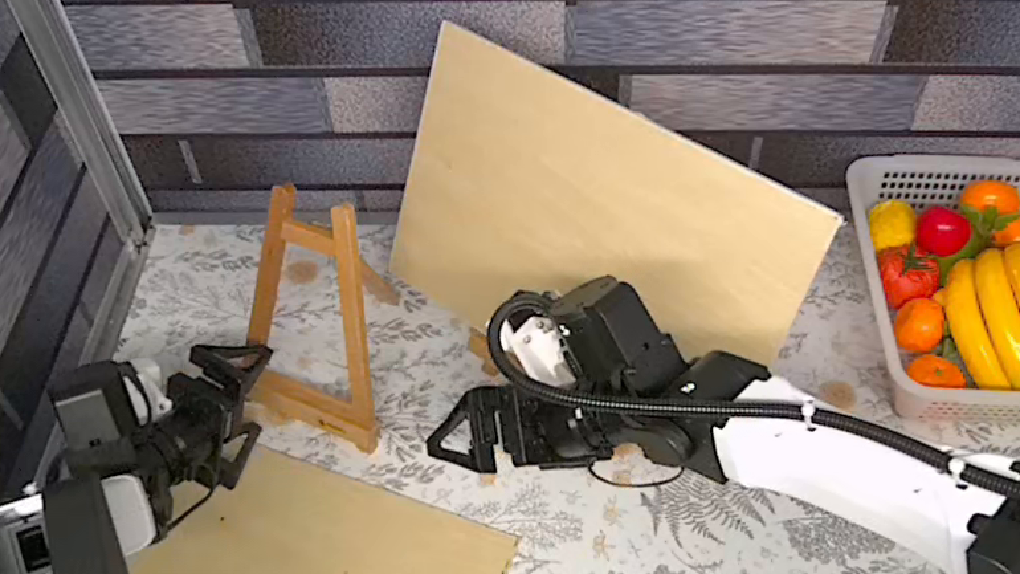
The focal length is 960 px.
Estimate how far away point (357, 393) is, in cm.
97.5
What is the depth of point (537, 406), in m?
0.77
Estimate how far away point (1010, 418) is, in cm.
101.1
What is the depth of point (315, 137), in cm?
117.3
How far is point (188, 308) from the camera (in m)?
1.14
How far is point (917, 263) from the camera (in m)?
1.10
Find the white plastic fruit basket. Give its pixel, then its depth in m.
(990, 290), 1.027 m
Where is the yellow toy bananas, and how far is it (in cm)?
(1011, 330), 100.4 cm
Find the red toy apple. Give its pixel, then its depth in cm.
(942, 231), 110.0 cm
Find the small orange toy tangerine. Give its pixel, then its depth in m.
(921, 324), 1.057 m
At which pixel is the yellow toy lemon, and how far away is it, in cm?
(890, 224), 113.7 cm
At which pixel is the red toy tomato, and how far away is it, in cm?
(905, 281), 109.1 cm
